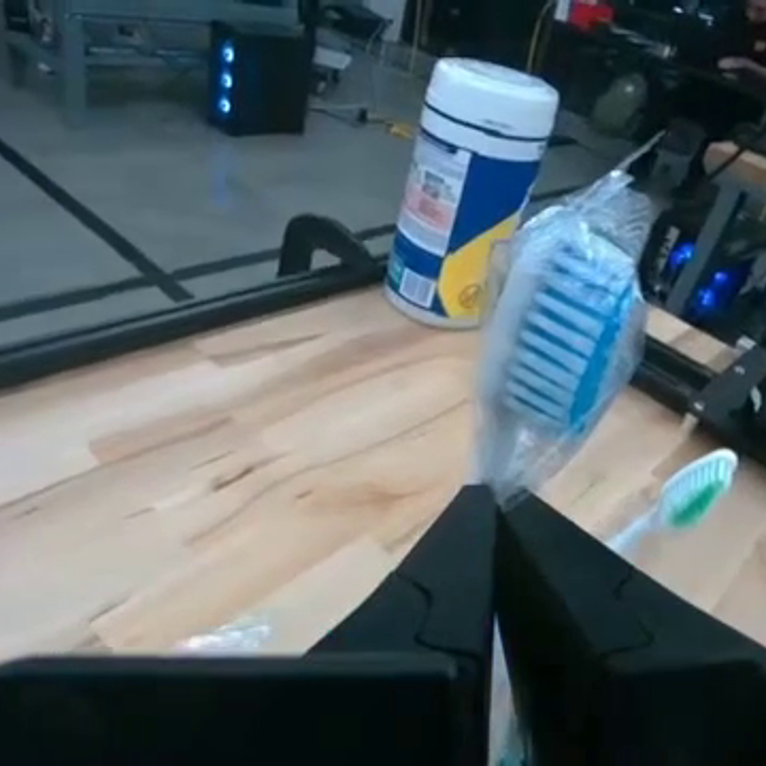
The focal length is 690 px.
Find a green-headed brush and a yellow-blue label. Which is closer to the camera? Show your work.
Green-headed brush: at (686, 494), depth ≈ 22.4 cm
Yellow-blue label: at (471, 194), depth ≈ 55.9 cm
Depths: 22.4 < 55.9
Closer to the camera: green-headed brush
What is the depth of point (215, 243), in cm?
259.1
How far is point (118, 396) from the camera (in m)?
0.454
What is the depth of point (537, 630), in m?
0.078
